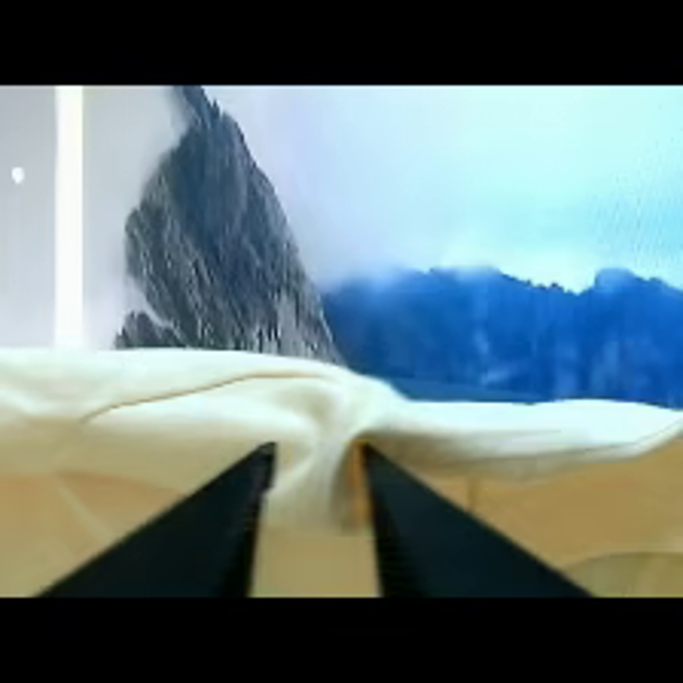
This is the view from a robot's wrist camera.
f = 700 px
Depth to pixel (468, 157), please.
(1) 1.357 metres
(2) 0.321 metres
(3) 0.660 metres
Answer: (2) 0.321 metres
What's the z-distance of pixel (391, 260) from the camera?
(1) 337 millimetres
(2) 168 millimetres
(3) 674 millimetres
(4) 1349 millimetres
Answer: (1) 337 millimetres
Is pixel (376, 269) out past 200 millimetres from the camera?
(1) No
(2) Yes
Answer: (2) Yes
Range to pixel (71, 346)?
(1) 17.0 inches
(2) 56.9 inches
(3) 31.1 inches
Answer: (1) 17.0 inches
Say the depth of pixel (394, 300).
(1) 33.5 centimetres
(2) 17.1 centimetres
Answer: (1) 33.5 centimetres
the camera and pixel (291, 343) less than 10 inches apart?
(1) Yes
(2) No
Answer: (2) No
